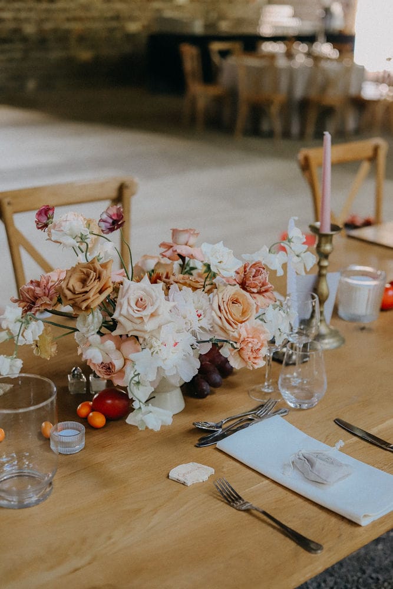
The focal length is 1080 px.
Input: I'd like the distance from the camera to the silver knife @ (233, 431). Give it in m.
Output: About 1.68 m.
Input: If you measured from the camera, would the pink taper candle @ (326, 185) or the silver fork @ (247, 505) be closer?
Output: The silver fork.
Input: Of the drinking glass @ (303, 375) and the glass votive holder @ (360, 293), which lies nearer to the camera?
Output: The drinking glass.
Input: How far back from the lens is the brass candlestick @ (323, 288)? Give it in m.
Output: About 1.96 m.
